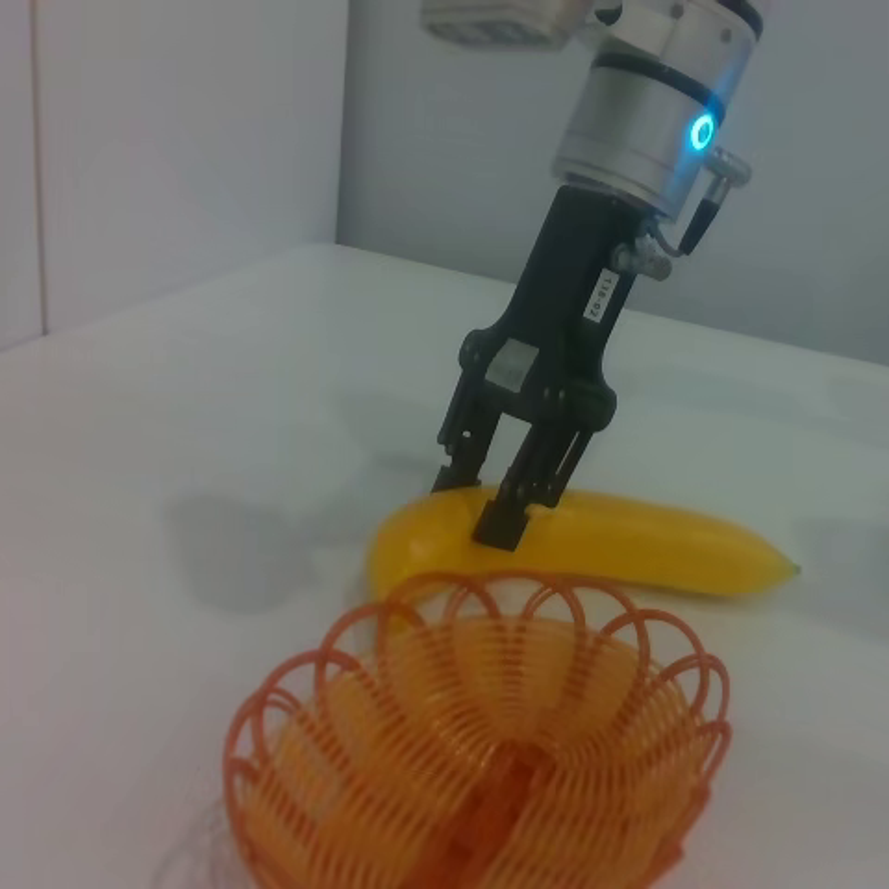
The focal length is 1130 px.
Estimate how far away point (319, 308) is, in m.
0.877
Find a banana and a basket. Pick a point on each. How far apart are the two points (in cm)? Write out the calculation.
Banana: at (645, 539), depth ≈ 51.1 cm
Basket: at (478, 760), depth ≈ 37.8 cm
Difference across the image ≈ 9.8 cm
Depth difference = 51.1 − 37.8 = 13.3 cm
Total distance = √(difference across the image² + depth difference²) = √(9.8² + 13.3²) = 16.5 cm
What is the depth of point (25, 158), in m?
0.682
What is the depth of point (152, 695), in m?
0.421
